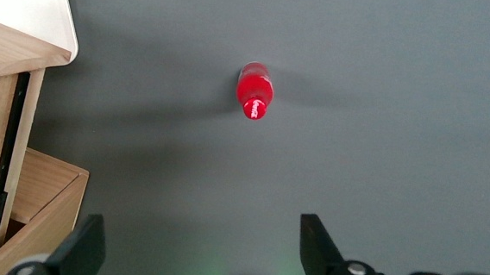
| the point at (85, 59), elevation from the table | 0.0 centimetres |
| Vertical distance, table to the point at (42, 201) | 12.2 centimetres |
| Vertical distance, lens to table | 57.0 centimetres |
